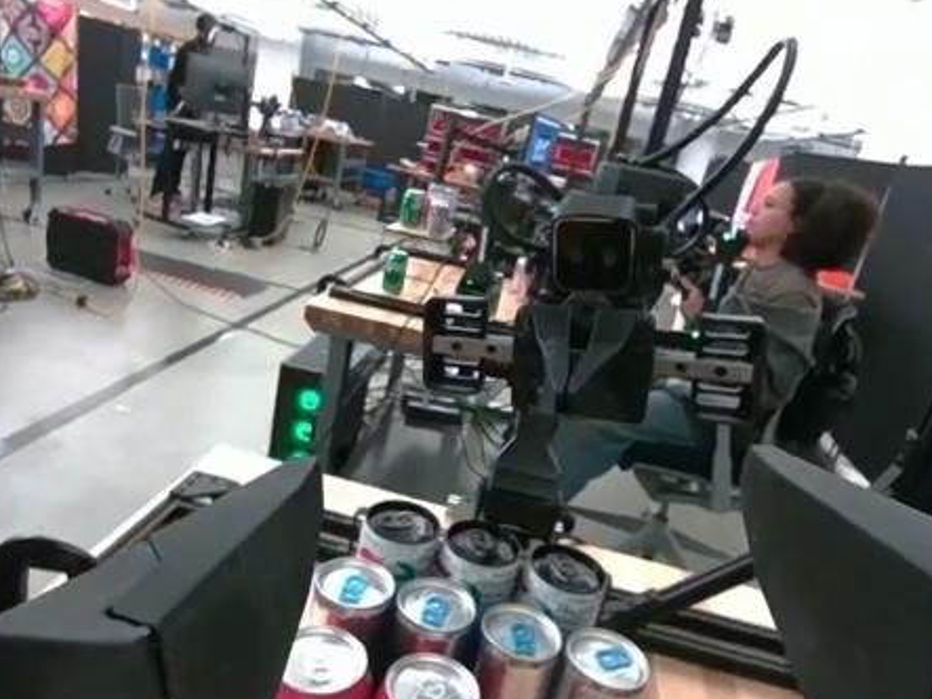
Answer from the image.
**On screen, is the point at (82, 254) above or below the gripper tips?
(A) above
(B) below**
(A) above

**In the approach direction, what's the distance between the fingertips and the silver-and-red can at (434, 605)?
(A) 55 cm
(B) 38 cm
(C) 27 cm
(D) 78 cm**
(C) 27 cm

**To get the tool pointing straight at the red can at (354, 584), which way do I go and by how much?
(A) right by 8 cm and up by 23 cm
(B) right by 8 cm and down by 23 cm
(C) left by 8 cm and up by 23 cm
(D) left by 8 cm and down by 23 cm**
(D) left by 8 cm and down by 23 cm

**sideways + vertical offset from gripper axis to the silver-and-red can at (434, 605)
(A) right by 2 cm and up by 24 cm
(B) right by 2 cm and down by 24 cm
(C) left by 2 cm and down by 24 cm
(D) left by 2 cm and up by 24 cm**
(C) left by 2 cm and down by 24 cm

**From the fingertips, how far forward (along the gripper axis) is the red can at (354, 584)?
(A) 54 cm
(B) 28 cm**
(B) 28 cm

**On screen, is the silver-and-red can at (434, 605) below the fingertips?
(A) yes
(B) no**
(A) yes

